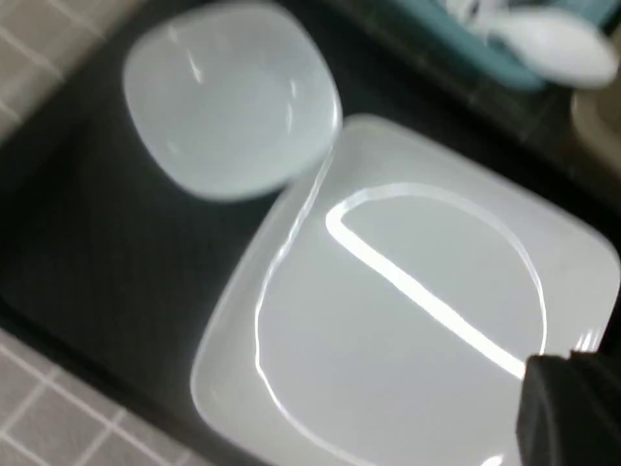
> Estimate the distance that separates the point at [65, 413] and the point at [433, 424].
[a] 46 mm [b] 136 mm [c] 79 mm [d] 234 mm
[d] 234 mm
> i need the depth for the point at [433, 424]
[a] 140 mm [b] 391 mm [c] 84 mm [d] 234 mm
[b] 391 mm
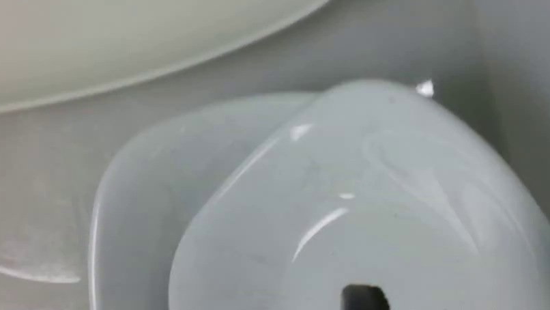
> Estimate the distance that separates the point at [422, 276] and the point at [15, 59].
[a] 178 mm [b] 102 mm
[a] 178 mm
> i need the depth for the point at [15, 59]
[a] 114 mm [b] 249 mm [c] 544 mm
[b] 249 mm
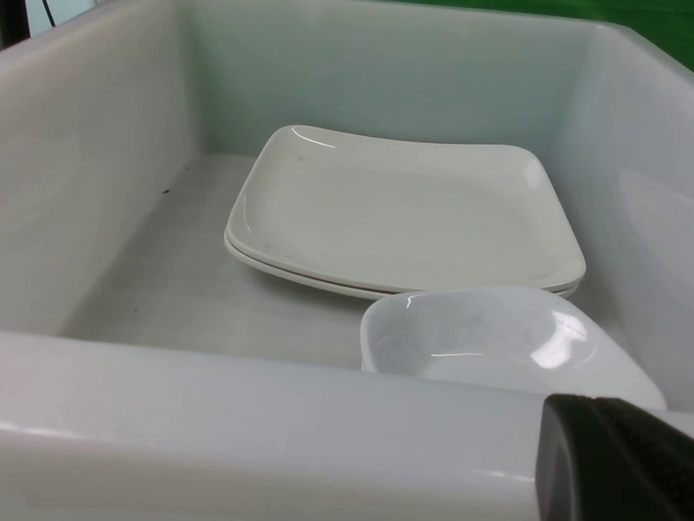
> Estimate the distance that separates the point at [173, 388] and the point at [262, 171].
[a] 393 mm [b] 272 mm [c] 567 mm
[a] 393 mm
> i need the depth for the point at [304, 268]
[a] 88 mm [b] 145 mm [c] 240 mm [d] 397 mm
[d] 397 mm
